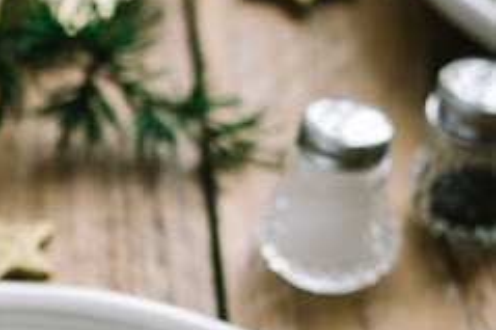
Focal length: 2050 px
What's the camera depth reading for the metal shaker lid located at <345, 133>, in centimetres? 57
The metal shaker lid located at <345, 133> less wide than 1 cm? No
